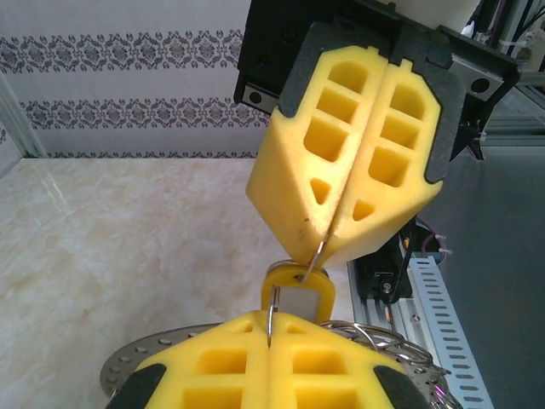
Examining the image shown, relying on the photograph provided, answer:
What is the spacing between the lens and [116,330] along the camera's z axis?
1.407 ft

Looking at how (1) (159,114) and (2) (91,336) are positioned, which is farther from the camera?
(1) (159,114)

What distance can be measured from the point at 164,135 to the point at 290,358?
0.784 meters

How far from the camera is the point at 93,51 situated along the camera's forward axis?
0.673 meters

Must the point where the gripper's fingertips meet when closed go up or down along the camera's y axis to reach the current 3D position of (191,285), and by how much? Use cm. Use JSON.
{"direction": "down", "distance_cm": 7.7}

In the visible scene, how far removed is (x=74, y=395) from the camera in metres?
0.371

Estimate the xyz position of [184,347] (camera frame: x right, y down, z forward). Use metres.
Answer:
(-0.018, 0.030, 0.072)

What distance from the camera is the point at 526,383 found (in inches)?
14.18

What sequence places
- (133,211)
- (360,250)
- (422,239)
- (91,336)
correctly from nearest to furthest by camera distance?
(360,250) → (91,336) → (422,239) → (133,211)

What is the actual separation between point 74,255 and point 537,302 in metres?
0.670

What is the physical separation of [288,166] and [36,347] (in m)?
0.480

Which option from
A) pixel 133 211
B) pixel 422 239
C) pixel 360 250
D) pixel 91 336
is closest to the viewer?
pixel 360 250

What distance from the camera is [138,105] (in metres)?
0.742

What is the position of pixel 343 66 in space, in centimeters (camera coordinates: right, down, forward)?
(2.3, -4.2, 10.0)

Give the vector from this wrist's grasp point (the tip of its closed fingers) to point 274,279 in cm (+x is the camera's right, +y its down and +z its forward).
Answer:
(0.1, -1.3, 0.5)

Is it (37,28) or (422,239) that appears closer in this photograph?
(422,239)

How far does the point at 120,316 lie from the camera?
0.444 meters

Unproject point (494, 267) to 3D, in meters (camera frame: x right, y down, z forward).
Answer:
(0.327, 0.086, 0.477)

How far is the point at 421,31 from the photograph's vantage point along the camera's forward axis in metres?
0.110

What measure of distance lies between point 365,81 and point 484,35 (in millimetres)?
680

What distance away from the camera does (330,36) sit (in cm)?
10.2

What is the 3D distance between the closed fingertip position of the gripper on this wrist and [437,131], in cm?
7.4

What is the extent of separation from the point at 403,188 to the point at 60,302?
1.691 ft

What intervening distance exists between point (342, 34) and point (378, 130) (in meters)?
0.035

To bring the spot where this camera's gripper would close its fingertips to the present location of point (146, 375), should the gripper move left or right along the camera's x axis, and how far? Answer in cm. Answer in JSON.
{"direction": "left", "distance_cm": 2.3}

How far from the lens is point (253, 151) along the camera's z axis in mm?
798
